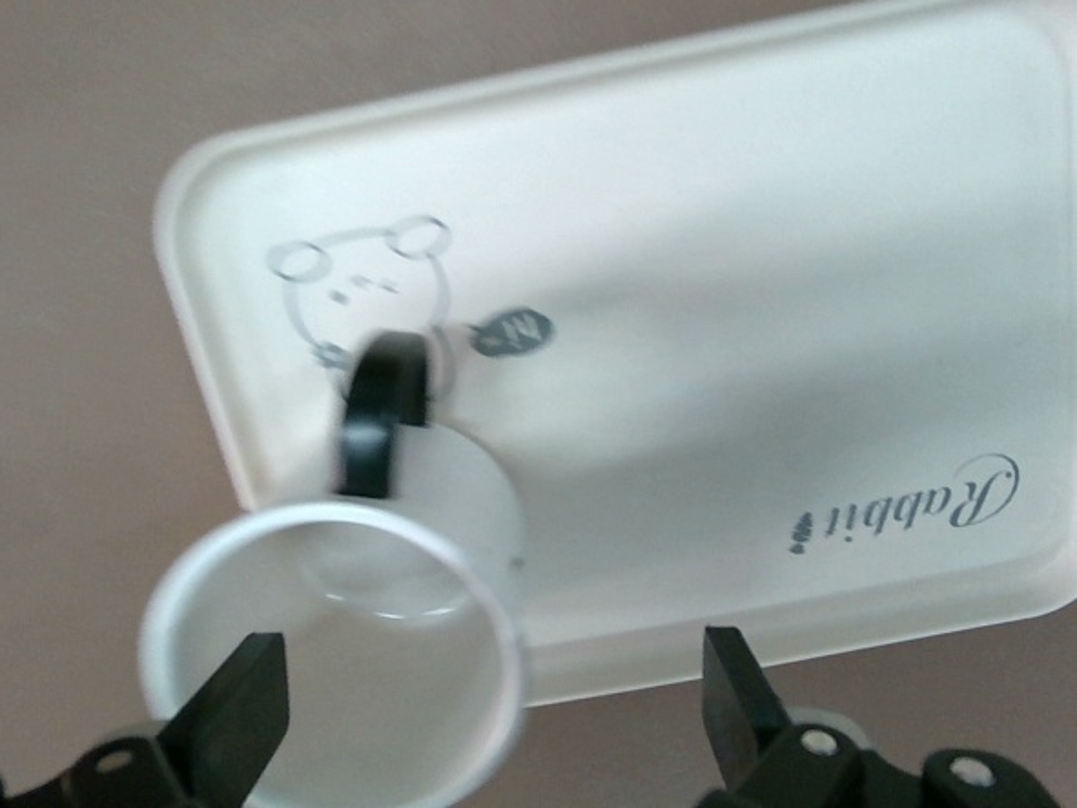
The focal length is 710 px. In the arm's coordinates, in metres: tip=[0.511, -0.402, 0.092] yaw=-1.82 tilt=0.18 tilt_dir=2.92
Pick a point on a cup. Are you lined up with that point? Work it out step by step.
Cup: pixel (389, 593)
Where the gripper would land: (501, 614)
Offset right in the picture ≈ -0.047 m
Offset up in the picture ≈ -0.042 m (as if seen from straight overhead; perspective puts the point's pixel above the landing spot)
Picture right, in the arm's axes = (cos(yaw), sin(yaw)) = (cos(-1.82), sin(-1.82)) = (-0.247, -0.969)
Picture up, in the arm's axes = (-sin(yaw), cos(yaw)) = (0.969, -0.247)
Move = offset right × picture right + offset up × picture up = -0.047 × (-0.247, -0.969) + (-0.042) × (0.969, -0.247) = (-0.029, 0.056) m
Goal = tip + move = (0.511, -0.402) + (-0.029, 0.056) = (0.482, -0.346) m
Distance to move = √((-0.029)² + 0.056²) = 0.063 m
Lined up (within 0.02 m)? 0.063 ≥ 0.02, so no
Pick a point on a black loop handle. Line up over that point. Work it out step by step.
Black loop handle: pixel (389, 383)
Where the gripper would land: (501, 614)
Offset right in the picture ≈ -0.028 m
Offset up in the picture ≈ 0.055 m
Picture right, in the arm's axes = (cos(yaw), sin(yaw)) = (cos(-1.82), sin(-1.82)) = (-0.247, -0.969)
Picture up, in the arm's axes = (-sin(yaw), cos(yaw)) = (0.969, -0.247)
Move = offset right × picture right + offset up × picture up = -0.028 × (-0.247, -0.969) + 0.055 × (0.969, -0.247) = (0.060, 0.014) m
Goal = tip + move = (0.511, -0.402) + (0.060, 0.014) = (0.571, -0.388) m
Distance to move = √(0.060² + 0.014²) = 0.062 m
Lined up already (within 0.02 m)? 0.062 ≥ 0.02, so no
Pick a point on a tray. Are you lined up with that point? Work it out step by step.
Tray: pixel (762, 292)
Where the gripper would land: (501, 614)
Offset right in the picture ≈ 0.087 m
Offset up in the picture ≈ 0.067 m
Picture right, in the arm's axes = (cos(yaw), sin(yaw)) = (cos(-1.82), sin(-1.82)) = (-0.247, -0.969)
Picture up, in the arm's axes = (-sin(yaw), cos(yaw)) = (0.969, -0.247)
Move = offset right × picture right + offset up × picture up = 0.087 × (-0.247, -0.969) + 0.067 × (0.969, -0.247) = (0.043, -0.101) m
Goal = tip + move = (0.511, -0.402) + (0.043, -0.101) = (0.554, -0.503) m
Distance to move = √(0.043² + (-0.101)²) = 0.110 m
Lined up (within 0.02 m)? 0.110 ≥ 0.02, so no
